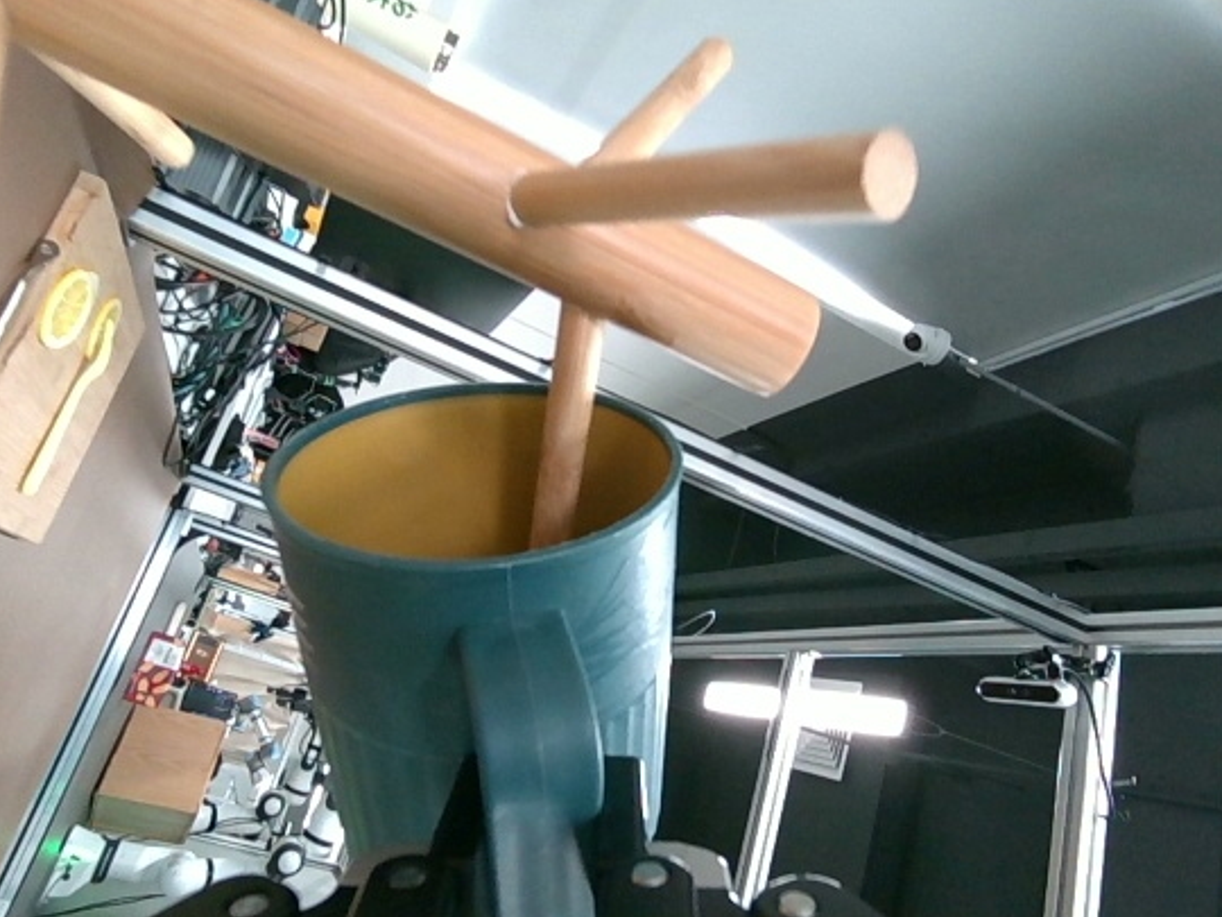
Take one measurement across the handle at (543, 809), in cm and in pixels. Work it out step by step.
Actual size ≈ 1.7 cm
Edges: (488, 816), (600, 802)
Apparent size = sqrt((600 - 488)^2 + (816 - 802)^2) = 113 px
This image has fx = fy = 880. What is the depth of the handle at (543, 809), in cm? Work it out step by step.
Distance from the camera = focal length * actual size / apparent size = 880 * 1.7 / 113 = 13.2 cm
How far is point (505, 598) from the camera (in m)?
0.137
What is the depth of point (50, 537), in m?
0.948
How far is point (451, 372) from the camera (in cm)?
83.1
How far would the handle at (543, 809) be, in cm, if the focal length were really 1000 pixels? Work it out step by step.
Distance from the camera = focal length * actual size / apparent size = 1000 * 1.7 / 113 = 15.0 cm
